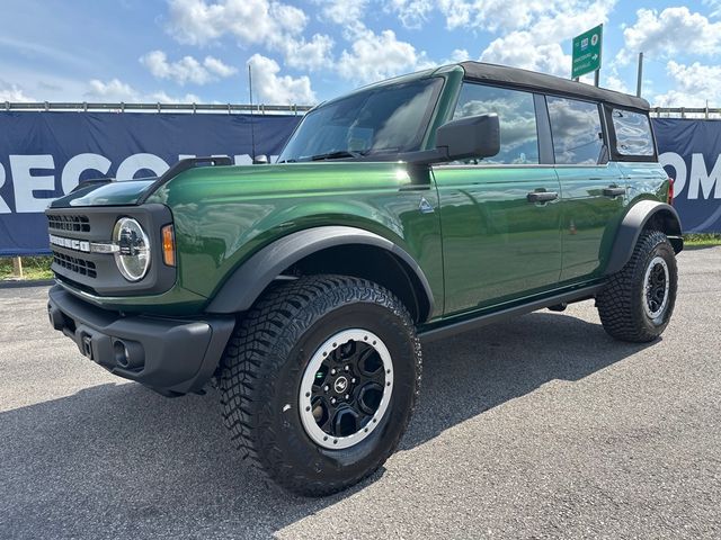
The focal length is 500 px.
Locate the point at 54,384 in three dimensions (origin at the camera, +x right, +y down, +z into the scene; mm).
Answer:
(-2186, 817, 3572)

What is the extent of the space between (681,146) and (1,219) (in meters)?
12.8

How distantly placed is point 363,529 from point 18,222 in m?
8.30

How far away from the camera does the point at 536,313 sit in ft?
17.3

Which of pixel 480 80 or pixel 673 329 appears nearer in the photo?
pixel 480 80

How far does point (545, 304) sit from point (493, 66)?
158cm

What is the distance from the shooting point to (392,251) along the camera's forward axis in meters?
2.33

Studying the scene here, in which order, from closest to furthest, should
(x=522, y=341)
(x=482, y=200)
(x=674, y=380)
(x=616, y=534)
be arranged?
(x=616, y=534)
(x=482, y=200)
(x=674, y=380)
(x=522, y=341)

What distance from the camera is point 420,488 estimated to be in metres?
2.17

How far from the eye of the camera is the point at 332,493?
214 cm

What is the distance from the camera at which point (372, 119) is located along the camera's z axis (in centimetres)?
293

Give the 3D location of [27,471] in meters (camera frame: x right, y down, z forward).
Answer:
(-1.60, 0.97, 2.40)

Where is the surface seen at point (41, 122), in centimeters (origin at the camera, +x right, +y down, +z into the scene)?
(-510, -237, 798)

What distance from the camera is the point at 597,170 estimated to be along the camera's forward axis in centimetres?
366

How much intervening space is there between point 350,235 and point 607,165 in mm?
2603

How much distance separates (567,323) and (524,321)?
396 mm

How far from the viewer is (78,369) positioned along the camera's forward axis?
386 centimetres

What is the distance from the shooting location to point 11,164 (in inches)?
310

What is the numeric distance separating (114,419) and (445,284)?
82.4 inches

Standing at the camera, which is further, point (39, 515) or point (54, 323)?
point (54, 323)

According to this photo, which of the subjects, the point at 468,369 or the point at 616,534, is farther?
the point at 468,369

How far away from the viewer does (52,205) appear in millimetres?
2688

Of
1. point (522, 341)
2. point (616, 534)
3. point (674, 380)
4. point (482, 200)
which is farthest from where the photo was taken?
point (522, 341)
